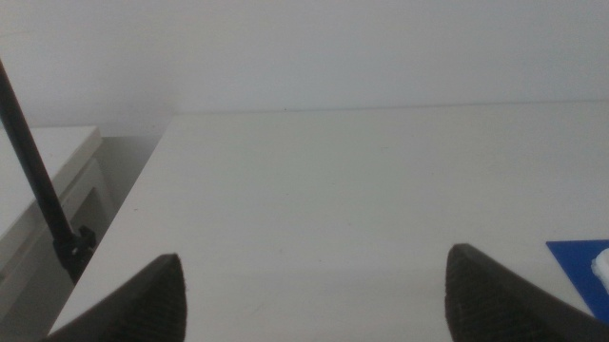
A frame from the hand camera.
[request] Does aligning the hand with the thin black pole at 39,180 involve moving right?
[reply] nope
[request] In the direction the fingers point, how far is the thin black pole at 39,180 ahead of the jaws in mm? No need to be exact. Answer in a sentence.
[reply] The fingertips would draw level with the thin black pole at 39,180 after a forward move of 314 mm.
